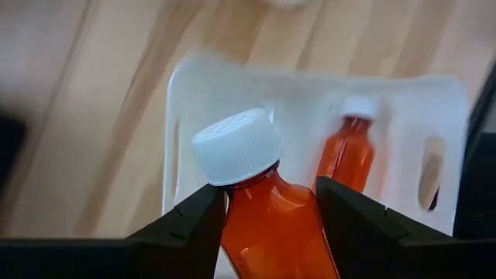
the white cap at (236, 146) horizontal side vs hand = left
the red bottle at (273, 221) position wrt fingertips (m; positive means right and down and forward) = [-0.002, 0.002, -0.022]
